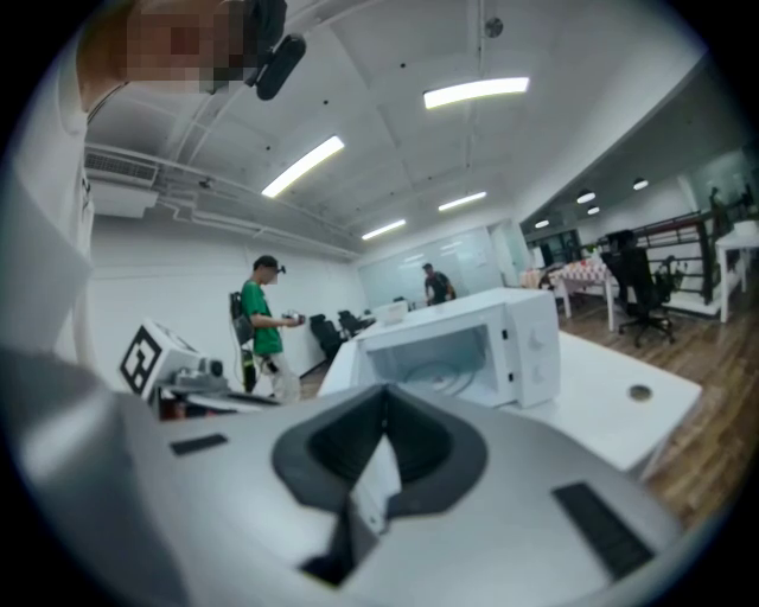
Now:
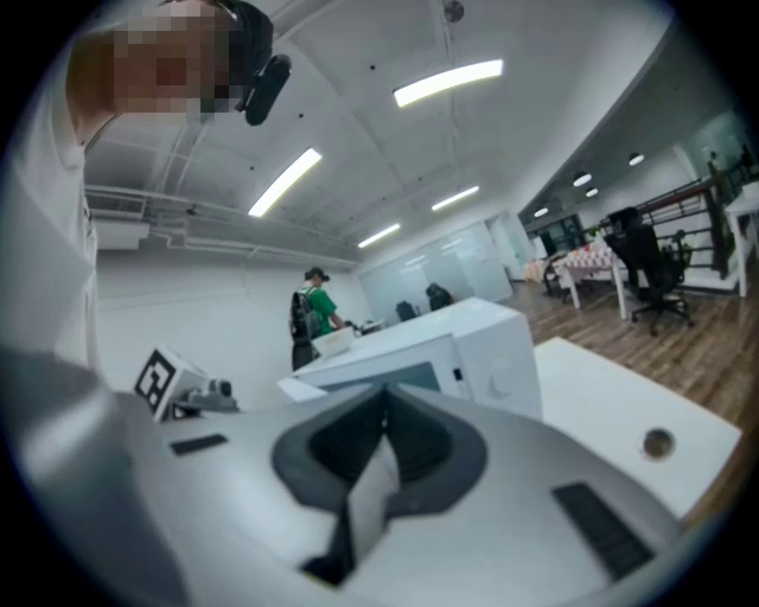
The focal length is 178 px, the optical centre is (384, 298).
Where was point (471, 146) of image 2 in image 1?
[483, 153]
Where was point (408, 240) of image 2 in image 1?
[411, 237]
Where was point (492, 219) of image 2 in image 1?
[494, 226]
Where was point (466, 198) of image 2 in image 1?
[472, 202]
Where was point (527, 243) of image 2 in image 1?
[526, 252]
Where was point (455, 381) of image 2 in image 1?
[503, 339]
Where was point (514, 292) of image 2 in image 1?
hidden
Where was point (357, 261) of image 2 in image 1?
[359, 253]
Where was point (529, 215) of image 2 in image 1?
[530, 225]
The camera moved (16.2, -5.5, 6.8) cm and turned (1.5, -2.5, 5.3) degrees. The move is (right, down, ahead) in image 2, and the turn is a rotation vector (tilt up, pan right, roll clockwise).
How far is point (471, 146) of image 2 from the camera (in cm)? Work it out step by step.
In image 1: (483, 153)
Lens distortion: too large to triangulate
Depth by eye ≈ 303.9 cm
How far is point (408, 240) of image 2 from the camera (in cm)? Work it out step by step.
In image 1: (411, 237)
Lens distortion: small
Corrected for the turn = (411, 237) rotated by (-1.5, 2.5, -5.3) degrees = (413, 239)
Shift in x = 413 - 408 = 5 px, too small to triangulate
Depth by eye ≈ 543.5 cm
